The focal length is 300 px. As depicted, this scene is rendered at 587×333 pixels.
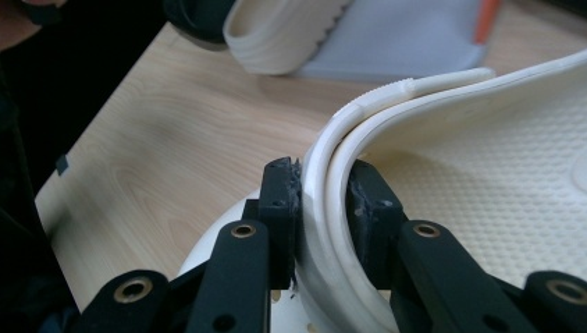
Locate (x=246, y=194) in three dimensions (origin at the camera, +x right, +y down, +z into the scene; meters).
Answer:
(-0.041, 0.025, 0.266)

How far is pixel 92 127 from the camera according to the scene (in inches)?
19.30

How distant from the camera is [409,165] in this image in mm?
171

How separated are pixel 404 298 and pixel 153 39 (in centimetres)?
63.0

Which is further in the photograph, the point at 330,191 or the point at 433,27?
the point at 433,27

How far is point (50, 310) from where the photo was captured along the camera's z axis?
14.14 inches

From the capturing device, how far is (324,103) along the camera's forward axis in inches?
10.60

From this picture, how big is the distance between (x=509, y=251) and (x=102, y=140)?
0.507 metres

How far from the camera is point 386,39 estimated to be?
0.837 ft

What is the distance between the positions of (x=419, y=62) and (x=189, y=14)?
0.335 meters

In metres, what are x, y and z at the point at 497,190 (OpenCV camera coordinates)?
(0.106, 0.012, 0.157)

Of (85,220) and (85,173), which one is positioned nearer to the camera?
(85,220)

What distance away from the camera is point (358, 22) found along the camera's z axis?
282 millimetres

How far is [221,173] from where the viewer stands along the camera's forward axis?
11.53 inches

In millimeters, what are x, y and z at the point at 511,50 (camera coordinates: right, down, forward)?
(151, -80, 208)

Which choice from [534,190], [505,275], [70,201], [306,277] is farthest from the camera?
[70,201]

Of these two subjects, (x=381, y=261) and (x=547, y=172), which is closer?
(x=381, y=261)

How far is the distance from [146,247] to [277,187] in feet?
0.873

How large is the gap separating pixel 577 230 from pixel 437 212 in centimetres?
5.7

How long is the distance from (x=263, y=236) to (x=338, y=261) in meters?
0.021

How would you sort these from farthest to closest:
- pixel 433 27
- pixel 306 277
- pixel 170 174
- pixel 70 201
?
1. pixel 70 201
2. pixel 170 174
3. pixel 433 27
4. pixel 306 277

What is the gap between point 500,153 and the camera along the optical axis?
161 mm

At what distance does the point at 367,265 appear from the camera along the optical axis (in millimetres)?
78
